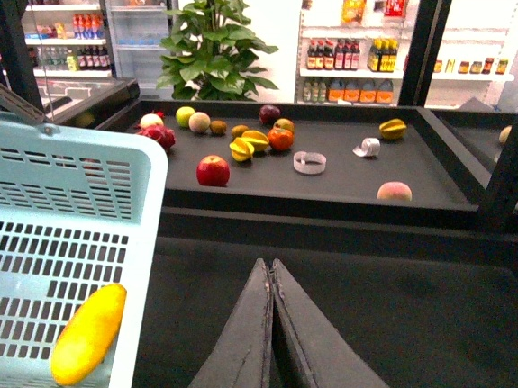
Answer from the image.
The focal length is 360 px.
Which way should the gripper drift, left or right, to steer clear of the mango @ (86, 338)?
[a] right [b] left
[a] right
Is the mango most distant from the right or left edge of the photo?
[a] right [b] left
[a] right
